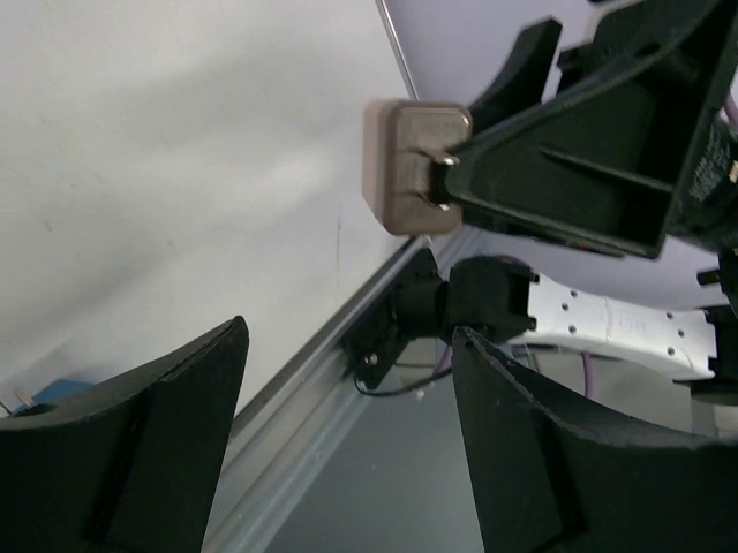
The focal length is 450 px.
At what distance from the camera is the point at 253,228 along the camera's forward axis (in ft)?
1.244

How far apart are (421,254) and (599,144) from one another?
0.414 meters

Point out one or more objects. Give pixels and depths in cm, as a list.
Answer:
- plug (415,167): 13.5 cm

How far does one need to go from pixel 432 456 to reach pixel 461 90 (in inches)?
19.67

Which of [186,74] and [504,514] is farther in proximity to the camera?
[186,74]

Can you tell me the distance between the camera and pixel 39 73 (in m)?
0.266

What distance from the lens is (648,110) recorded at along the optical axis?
153 mm

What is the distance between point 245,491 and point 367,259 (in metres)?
0.258

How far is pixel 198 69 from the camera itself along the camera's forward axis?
0.352 meters

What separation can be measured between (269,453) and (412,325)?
19.5 cm

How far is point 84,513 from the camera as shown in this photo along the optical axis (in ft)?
0.219

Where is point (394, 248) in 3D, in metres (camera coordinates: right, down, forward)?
(0.033, -0.037, 0.542)

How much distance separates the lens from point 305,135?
439 mm

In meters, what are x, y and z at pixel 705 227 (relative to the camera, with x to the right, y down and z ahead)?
(0.158, -0.024, 0.208)

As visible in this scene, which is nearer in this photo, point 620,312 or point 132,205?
point 132,205

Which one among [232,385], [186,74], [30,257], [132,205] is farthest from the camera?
[186,74]

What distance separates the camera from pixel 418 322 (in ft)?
1.560

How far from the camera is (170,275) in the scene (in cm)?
31.9
